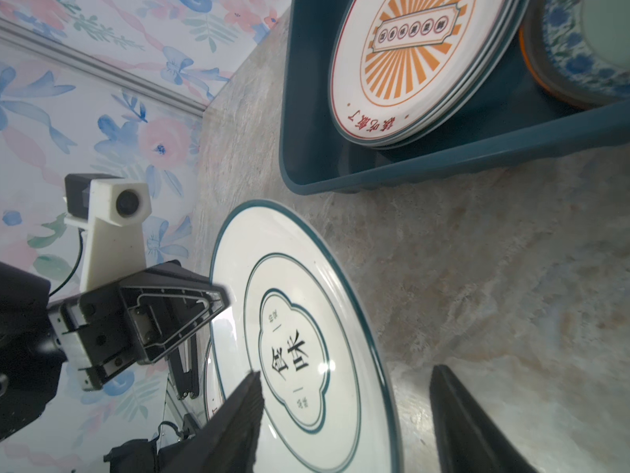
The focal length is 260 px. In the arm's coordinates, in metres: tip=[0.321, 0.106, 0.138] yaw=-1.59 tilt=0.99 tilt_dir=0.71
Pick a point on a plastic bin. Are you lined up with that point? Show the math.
Plastic bin: pixel (511, 115)
Spot straight below the gripper: (479, 345)
Gap right in the image ≈ 0.038 m
Gap up in the image ≈ 0.141 m
Image right, in the arm's axes = (cos(yaw), sin(yaw)) = (cos(-1.59), sin(-1.59)) = (-0.019, -1.000)
Image up, in the arm's axes = (-sin(yaw), cos(yaw)) = (1.000, -0.019)
Move = gap right * image right + gap up * image up = 0.038 * (-0.019, -1.000) + 0.141 * (1.000, -0.019) = (0.140, -0.041) m
Target = tip + move = (0.321, 0.106) + (0.140, -0.041) = (0.461, 0.065) m
Distance to move = sqrt(0.140^2 + (-0.041)^2) = 0.146 m
Lined up (within 0.02 m)? 0.146 >= 0.02, so no
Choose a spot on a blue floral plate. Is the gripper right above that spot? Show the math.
Blue floral plate: pixel (603, 54)
Spot straight below the gripper: (479, 345)
Gap right in the image ≈ 0.083 m
Gap up in the image ≈ 0.145 m
Image right, in the arm's axes = (cos(yaw), sin(yaw)) = (cos(-1.59), sin(-1.59)) = (-0.019, -1.000)
Image up, in the arm's axes = (-sin(yaw), cos(yaw)) = (1.000, -0.019)
Move = gap right * image right + gap up * image up = 0.083 * (-0.019, -1.000) + 0.145 * (1.000, -0.019) = (0.143, -0.086) m
Target = tip + move = (0.321, 0.106) + (0.143, -0.086) = (0.464, 0.020) m
Distance to move = sqrt(0.143^2 + (-0.086)^2) = 0.167 m
Lined up (within 0.02 m)? 0.167 >= 0.02, so no
